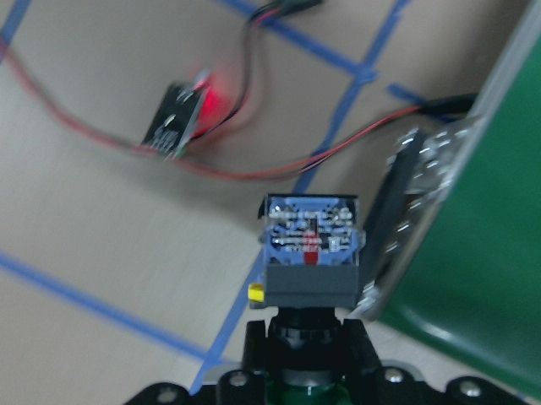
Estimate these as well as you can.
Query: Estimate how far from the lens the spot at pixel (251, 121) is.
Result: About 292 mm
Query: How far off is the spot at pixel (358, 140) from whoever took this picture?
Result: About 296 mm
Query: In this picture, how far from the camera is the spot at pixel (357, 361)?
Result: About 126 mm
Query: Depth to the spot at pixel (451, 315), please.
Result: About 232 mm
